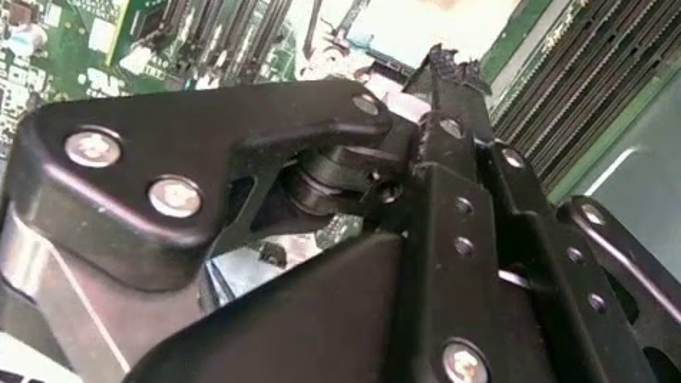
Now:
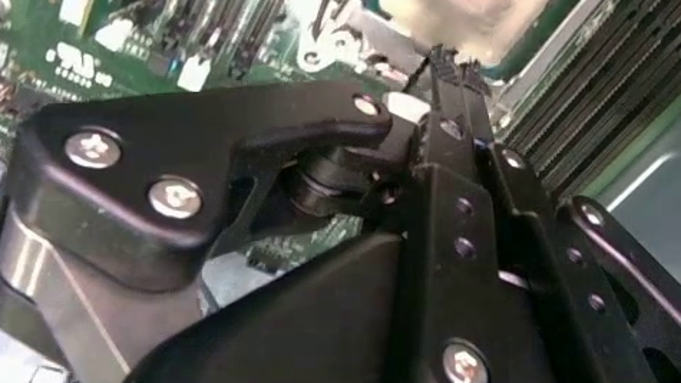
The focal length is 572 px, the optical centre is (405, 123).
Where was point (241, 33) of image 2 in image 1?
[245, 54]
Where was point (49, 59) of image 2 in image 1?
[81, 82]
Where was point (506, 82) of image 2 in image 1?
hidden
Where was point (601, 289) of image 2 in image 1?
on the gripper
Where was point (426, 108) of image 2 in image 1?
moved
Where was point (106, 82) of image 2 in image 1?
hidden
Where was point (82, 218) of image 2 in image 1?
on the gripper
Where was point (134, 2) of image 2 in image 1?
[151, 32]
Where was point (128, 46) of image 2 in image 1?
[148, 69]
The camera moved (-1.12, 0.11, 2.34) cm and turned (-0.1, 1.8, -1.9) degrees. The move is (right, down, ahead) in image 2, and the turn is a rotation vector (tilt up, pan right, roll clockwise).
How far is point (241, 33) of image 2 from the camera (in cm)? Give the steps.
Match in image 1: (245, 54)
Lens distortion: small
Corrected for the turn = (245, 54) rotated by (0.1, -1.8, 1.9) degrees = (228, 47)
Disparity in y = 47 - 33 = 14 px
Pixels from centre = 47 - 123 = -76 px
Depth = (focal length * move down - pixels from centre * move ahead) / disparity = (572 * 0.11 - (-76) * 2.34) / 14 = (62.92 - (-177.84)) / 14 = 240.76 / 14 = 17.2 cm
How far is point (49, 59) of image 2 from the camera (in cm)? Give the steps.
Match in image 1: (81, 82)
Lens distortion: small
Corrected for the turn = (81, 82) rotated by (0.1, -1.8, 1.9) degrees = (58, 69)
Disparity in y = 69 - 59 = 10 px
Pixels from centre = 69 - 123 = -54 px
Depth = (focal length * move down - pixels from centre * move ahead) / disparity = (572 * 0.11 - (-54) * 2.34) / 10 = (62.92 - (-126.36)) / 10 = 189.28 / 10 = 18.9 cm
